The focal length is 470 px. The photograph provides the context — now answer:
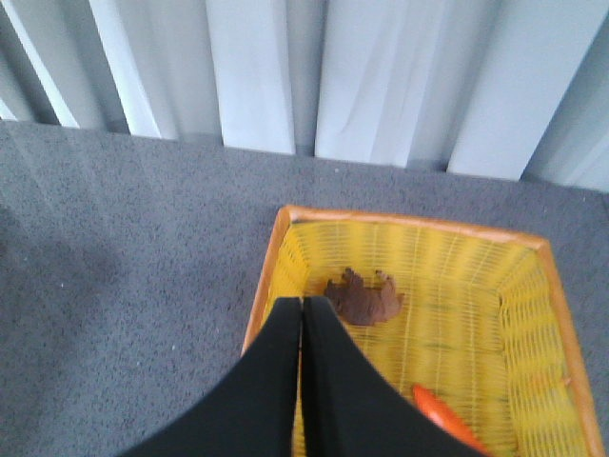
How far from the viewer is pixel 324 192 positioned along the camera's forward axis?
608mm

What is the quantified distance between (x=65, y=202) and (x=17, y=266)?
0.096 metres

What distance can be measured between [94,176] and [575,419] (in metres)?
0.586

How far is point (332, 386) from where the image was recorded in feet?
0.242

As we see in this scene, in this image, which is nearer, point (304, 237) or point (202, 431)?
point (202, 431)

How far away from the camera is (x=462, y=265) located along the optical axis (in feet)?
1.666

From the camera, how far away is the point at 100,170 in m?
0.621

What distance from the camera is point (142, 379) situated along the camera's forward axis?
17.95 inches

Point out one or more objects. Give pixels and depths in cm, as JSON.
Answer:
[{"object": "brown toy", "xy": [363, 297], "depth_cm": 47.6}]

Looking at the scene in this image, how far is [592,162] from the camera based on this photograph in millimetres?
583

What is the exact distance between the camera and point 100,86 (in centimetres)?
65.0

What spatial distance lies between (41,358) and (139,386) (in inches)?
4.10

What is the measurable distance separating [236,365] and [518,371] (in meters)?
0.441

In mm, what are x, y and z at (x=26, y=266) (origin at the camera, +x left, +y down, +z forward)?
(308, 54, 529)

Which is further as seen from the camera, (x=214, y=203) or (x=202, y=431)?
(x=214, y=203)

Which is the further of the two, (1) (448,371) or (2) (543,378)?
(1) (448,371)

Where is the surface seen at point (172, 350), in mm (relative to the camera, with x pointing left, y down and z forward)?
(129, 134, 474)

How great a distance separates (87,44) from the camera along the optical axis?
59.2 cm
